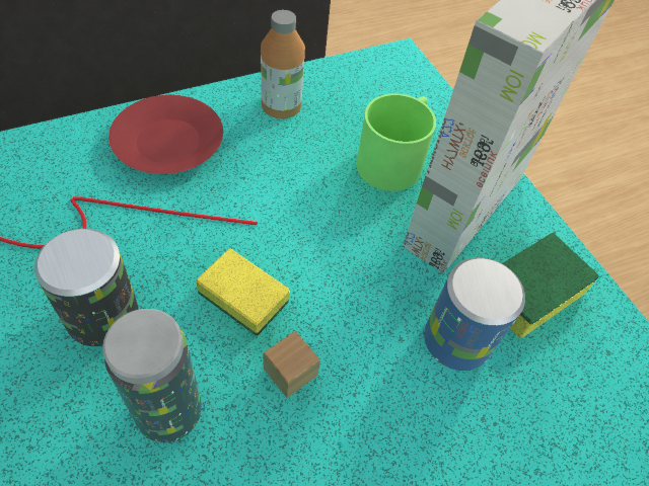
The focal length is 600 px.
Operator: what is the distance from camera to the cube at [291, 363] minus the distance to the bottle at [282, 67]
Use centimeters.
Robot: approx. -18.1 centimetres
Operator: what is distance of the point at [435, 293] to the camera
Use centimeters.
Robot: approx. 67.9 centimetres
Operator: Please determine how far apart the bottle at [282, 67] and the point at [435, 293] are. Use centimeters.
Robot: approx. 34.0 centimetres
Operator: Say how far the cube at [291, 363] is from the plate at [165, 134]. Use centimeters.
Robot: approx. 37.9 centimetres
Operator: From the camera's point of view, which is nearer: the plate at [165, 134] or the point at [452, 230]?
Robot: the point at [452, 230]
